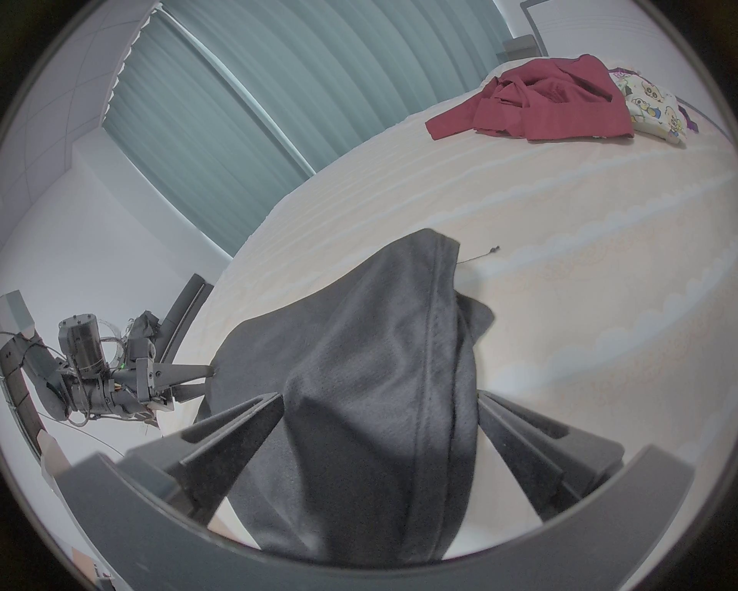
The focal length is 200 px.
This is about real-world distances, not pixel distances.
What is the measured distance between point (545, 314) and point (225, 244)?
277.3 cm

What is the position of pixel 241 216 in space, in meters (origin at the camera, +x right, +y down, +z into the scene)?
(-1.306, -0.818, 1.758)

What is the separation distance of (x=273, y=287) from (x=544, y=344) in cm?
34.8

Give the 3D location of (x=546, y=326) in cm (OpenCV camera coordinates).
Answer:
(9.5, 1.6, 8.4)

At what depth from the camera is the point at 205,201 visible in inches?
62.31

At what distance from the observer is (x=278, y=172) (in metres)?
1.414

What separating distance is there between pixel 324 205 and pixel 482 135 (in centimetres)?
37.1

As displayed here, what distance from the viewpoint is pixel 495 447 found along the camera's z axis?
0.202 feet

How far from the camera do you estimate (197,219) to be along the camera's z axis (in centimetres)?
174.3

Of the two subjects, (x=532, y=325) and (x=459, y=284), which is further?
(x=459, y=284)

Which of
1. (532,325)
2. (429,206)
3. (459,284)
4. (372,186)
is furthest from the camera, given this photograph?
(372,186)

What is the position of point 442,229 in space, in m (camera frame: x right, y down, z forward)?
(0.068, -0.061, 0.171)

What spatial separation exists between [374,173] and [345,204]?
11.8 centimetres

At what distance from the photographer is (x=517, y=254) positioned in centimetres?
11.6

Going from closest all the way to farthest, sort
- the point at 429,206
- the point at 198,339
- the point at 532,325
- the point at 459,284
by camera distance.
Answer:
the point at 532,325, the point at 459,284, the point at 429,206, the point at 198,339

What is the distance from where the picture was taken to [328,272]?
238mm

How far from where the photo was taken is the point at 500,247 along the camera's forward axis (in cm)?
12.7

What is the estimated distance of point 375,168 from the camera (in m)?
0.431

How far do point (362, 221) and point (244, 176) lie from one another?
1847mm

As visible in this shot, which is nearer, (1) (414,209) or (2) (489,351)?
(2) (489,351)

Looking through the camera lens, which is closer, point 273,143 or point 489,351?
point 489,351

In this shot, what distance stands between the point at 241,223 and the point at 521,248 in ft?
7.760

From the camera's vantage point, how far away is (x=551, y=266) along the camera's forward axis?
98 millimetres
